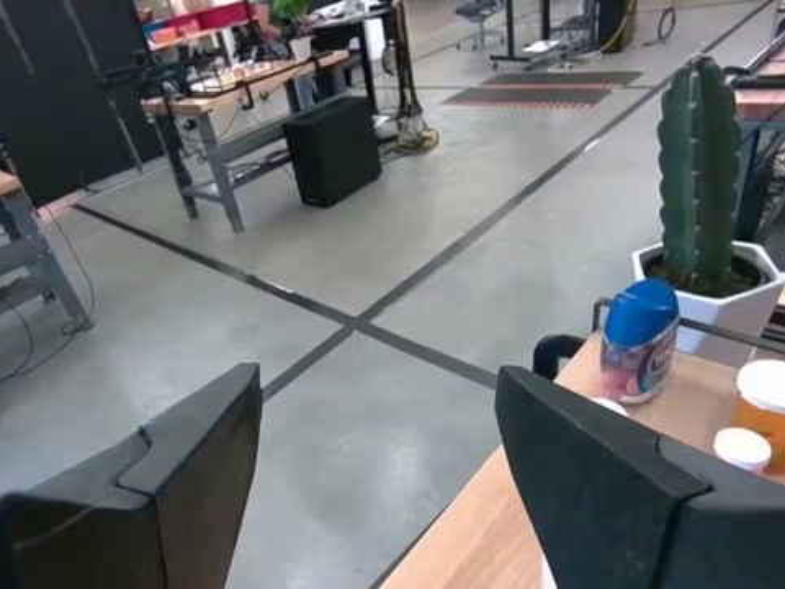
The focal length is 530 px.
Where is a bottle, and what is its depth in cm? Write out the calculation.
Location: (641, 321)
Endpoints: (630, 402), (647, 279)
Apparent size = sqrt((647 - 630)**2 + (402 - 279)**2) = 124 px
Physical size ~ 9.7 cm
Distance = focal length * physical size / apparent size = 530 * 9.7 / 124 = 41.5 cm
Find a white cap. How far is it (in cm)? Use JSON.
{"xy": [784, 390], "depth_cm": 33.1}
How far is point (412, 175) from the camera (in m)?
3.547
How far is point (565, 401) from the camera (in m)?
0.086
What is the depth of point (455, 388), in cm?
185.4
